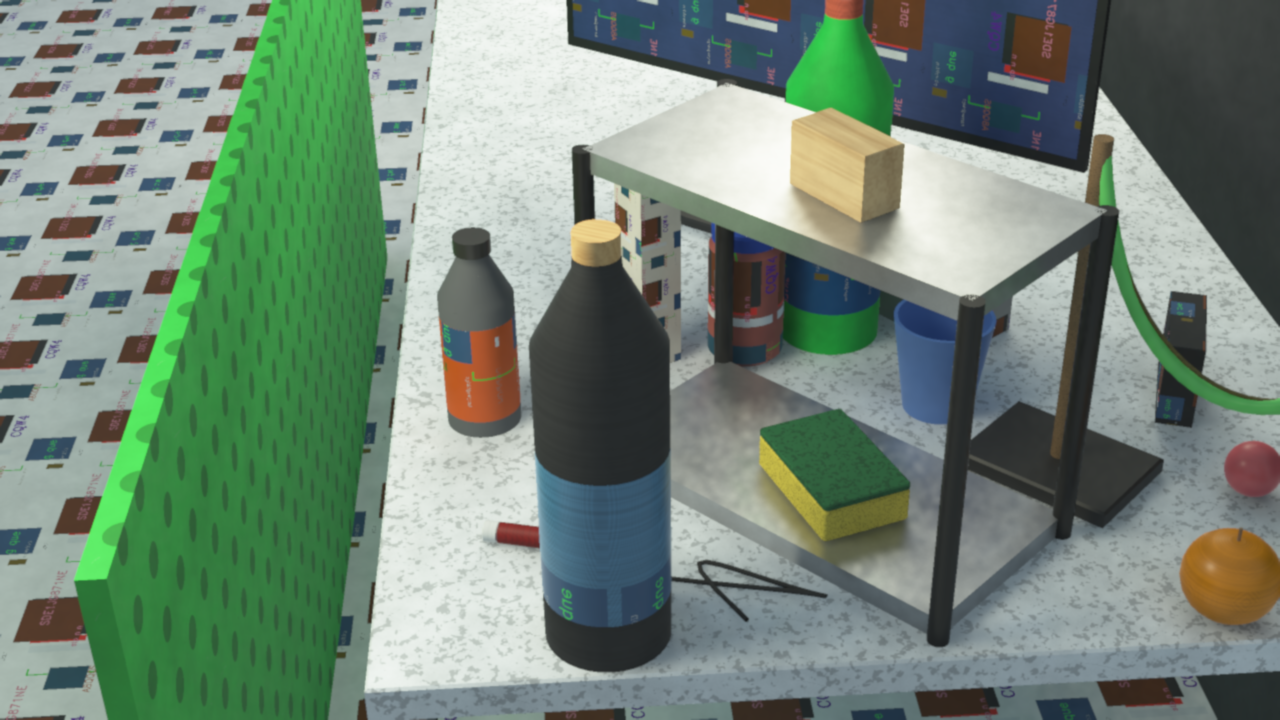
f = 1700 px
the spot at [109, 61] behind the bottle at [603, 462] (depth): 2.66 meters.
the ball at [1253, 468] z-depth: 1.28 meters.
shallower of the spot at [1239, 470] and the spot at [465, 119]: The spot at [1239, 470].
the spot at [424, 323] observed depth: 1.54 meters.
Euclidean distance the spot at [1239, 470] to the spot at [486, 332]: 0.58 meters.
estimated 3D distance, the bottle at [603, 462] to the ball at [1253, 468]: 0.53 meters.
